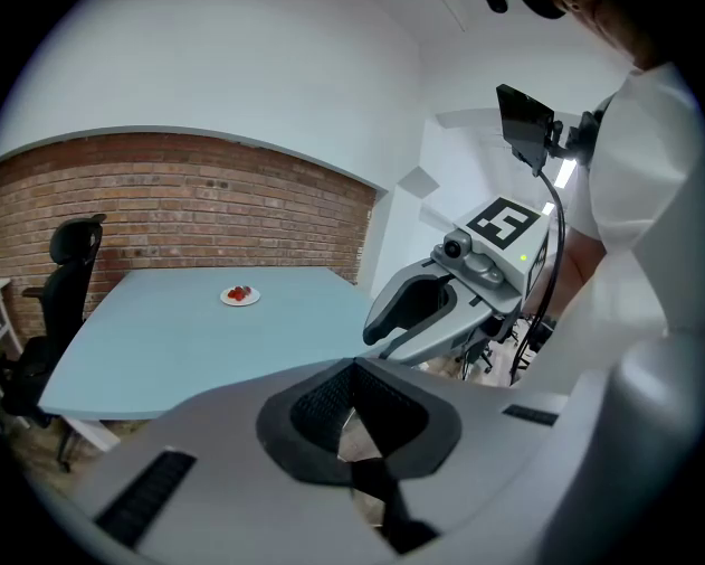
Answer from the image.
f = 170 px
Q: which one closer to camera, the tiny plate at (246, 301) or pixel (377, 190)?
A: The tiny plate at (246, 301).
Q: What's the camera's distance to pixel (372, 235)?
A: Roughly 1333 mm.
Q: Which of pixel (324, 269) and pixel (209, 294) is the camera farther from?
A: Pixel (324, 269).
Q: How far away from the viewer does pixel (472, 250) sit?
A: Roughly 136 mm.
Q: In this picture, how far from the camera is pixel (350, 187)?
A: Roughly 1104 mm.
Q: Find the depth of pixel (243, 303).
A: Roughly 546 mm.
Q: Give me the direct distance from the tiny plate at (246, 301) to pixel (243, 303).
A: Roughly 17 mm.
